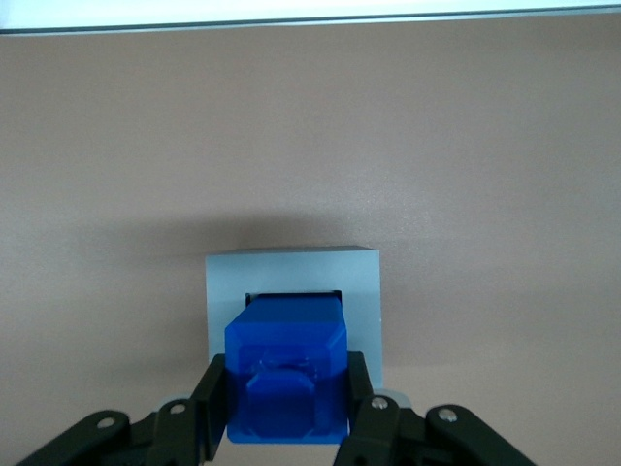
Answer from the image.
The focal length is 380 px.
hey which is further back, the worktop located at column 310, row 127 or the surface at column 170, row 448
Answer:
the worktop located at column 310, row 127
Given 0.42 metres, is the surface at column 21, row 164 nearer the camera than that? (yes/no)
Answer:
yes
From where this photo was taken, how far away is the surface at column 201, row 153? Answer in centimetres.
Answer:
27.2 centimetres
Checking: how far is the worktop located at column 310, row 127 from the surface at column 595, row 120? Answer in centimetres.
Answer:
21.4 centimetres
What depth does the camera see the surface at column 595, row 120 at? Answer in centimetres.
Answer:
27.9 centimetres
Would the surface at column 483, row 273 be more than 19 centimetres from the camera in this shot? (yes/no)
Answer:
yes
